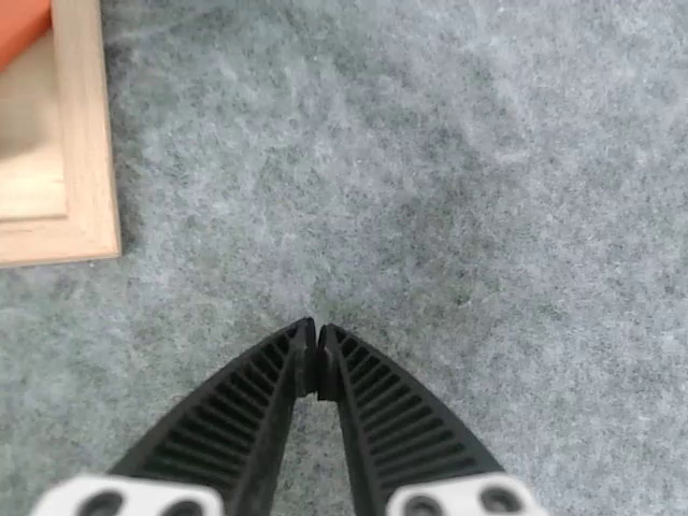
> If I drew a straight line from pixel 335,331 to pixel 473,202, how long would it be (cm)? No need to be exact.
roughly 7 cm
> If I drew a straight line from pixel 234,154 to pixel 43,165, how long would it be (cm)? No need to be exact.
roughly 5 cm
> If I drew a straight line from pixel 240,433 to pixel 541,283, how long would it be (cm)? No need to be exact.
roughly 12 cm
> How much distance separates the camera from pixel 329,393 (cm)? No need to be exact.
roughly 12 cm
